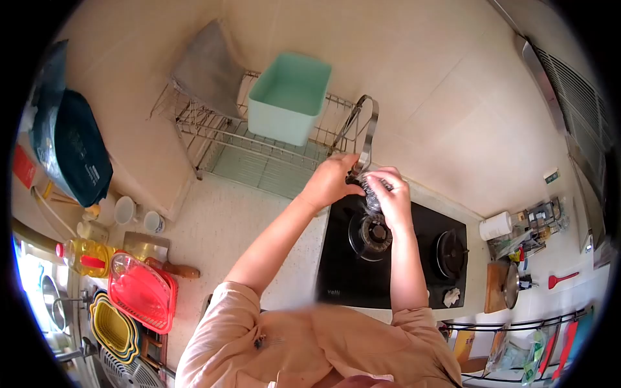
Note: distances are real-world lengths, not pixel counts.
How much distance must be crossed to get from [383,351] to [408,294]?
0.14 meters

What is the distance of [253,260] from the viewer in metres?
0.30

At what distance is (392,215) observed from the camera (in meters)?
0.32

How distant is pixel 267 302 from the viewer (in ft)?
1.67

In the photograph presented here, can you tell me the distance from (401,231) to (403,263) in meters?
0.06

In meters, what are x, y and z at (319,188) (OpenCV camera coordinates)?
(0.009, -0.016, 0.329)

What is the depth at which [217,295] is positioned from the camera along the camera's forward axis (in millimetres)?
263

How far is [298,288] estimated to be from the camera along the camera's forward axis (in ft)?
1.79

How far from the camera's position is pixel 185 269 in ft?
1.47

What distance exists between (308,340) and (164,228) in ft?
1.71

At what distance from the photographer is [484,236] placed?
0.88 m

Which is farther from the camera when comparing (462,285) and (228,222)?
(462,285)

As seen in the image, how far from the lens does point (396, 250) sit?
0.34m

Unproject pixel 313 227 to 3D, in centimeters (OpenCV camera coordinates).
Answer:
(-0.4, 9.6, 63.4)

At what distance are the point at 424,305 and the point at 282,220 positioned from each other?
1.073 feet

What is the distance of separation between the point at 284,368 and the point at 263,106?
1.261 ft

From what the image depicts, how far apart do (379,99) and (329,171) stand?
0.47 meters

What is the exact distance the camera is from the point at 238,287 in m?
0.28

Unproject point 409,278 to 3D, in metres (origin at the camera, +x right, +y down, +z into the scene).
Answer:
(0.177, 0.151, 0.319)
